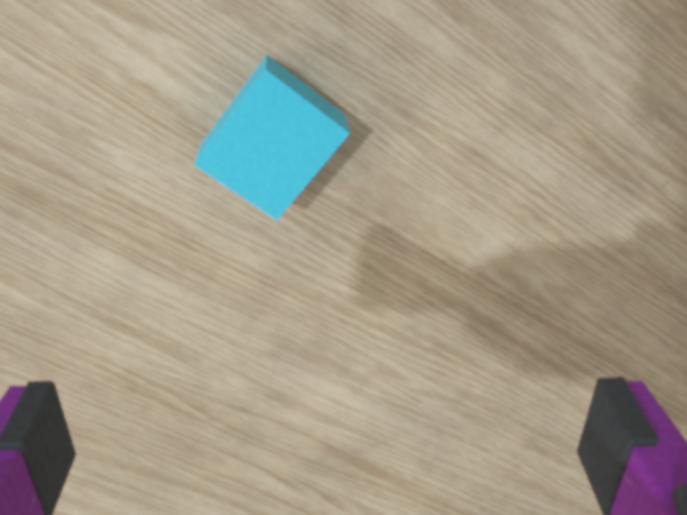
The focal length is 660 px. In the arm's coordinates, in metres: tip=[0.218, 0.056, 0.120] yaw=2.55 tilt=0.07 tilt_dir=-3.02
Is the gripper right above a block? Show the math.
Block: at (272, 139)
Spot straight below the gripper: (303, 152)
Error right in the picture ~ -0.013 m
Error up in the picture ~ 0.006 m
Picture right, in the arm's axes = (cos(yaw), sin(yaw)) = (cos(2.55), sin(2.55)) = (-0.830, 0.558)
Picture up, in the arm's axes = (-sin(yaw), cos(yaw)) = (-0.558, -0.830)
Move = error right * picture right + error up * picture up = -0.013 * (-0.830, 0.558) + 0.006 * (-0.558, -0.830) = (0.007, -0.012) m
Goal = tip + move = (0.218, 0.056) + (0.007, -0.012) = (0.225, 0.044) m
Distance to move = sqrt(0.007**2 + (-0.012)**2) = 0.014 m
Lined up (within 0.02 m)? 0.014 < 0.02, so yes
